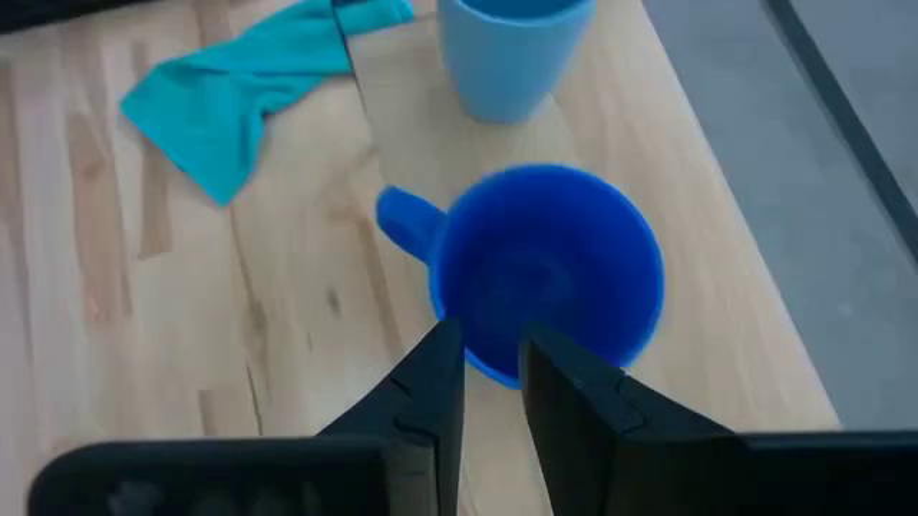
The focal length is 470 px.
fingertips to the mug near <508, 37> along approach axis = 12 cm
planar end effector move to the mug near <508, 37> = 1 cm to the right, then 7 cm up
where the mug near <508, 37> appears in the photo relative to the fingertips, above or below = above
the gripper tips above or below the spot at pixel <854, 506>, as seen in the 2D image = above
